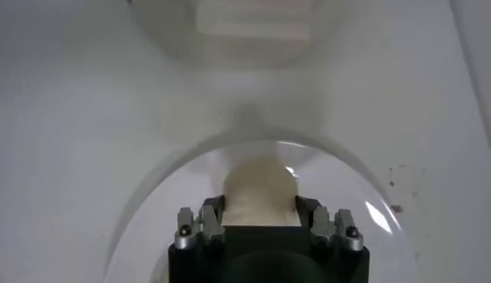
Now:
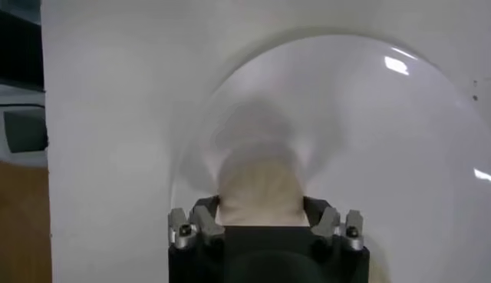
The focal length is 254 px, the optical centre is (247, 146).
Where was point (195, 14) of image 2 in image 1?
[139, 115]
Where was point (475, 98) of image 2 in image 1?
[391, 183]
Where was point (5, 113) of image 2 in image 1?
out of view
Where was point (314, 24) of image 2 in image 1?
[249, 121]
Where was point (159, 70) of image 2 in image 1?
[103, 168]
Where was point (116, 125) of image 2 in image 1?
[57, 224]
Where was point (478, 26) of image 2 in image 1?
[392, 119]
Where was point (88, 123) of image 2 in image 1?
[28, 222]
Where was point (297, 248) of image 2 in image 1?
on the gripper
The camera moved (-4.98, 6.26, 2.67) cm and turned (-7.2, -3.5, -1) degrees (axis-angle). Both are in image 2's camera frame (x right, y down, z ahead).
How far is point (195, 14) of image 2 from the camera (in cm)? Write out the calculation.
Match in image 1: (139, 115)
Lens distortion: small
Without the rotation = (139, 115) rotated by (7.2, 3.5, 1) degrees = (155, 81)
Parallax in y = 81 − 14 = 67 px
Pixels from centre = 81 − 146 = -65 px
Depth = (focal length × move down − pixels from centre × move ahead) ÷ parallax = (254 × 6.26 − (-65) × 2.67) ÷ 67 = (1590.04 − (-173.55)) ÷ 67 = 1763.59 ÷ 67 = 26.3 cm
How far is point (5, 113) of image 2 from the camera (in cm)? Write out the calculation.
Match in image 1: out of view, so can't triangulate
Depth ≈ 65.9 cm
